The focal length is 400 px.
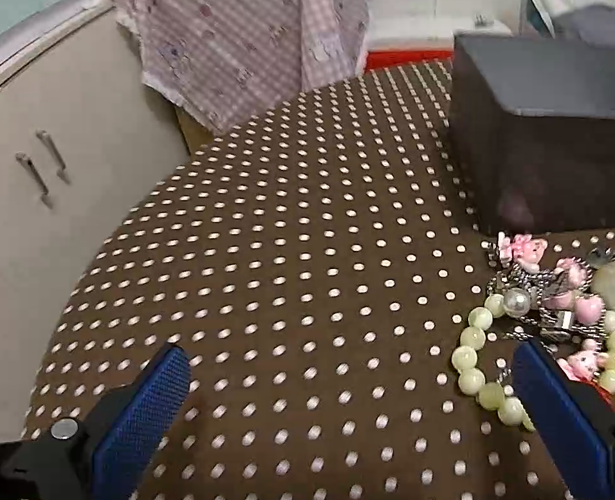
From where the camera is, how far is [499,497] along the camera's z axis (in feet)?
0.331

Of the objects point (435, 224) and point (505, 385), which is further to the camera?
point (435, 224)

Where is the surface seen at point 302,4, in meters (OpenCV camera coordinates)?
(-0.024, -0.533, 0.750)

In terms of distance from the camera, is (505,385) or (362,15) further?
(362,15)

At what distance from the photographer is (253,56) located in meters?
0.861

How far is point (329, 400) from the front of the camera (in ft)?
0.450

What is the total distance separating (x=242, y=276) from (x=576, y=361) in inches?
5.76

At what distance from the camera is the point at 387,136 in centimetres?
24.1

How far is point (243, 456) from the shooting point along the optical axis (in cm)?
12.7

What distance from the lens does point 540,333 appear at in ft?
0.434

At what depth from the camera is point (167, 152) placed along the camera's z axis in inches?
41.22

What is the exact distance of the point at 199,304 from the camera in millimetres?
175

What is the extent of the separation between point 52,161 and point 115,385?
0.652m

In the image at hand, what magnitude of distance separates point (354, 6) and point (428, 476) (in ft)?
4.287

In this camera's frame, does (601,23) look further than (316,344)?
Yes

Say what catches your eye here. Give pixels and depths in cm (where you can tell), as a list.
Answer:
- open dark grey box (574, 130): 12.6 cm
- brown dotted tablecloth (314, 286): 17.3 cm
- pale green bead bracelet (471, 343)

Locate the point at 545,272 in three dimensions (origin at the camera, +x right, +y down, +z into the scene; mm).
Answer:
(101, 11, 148)
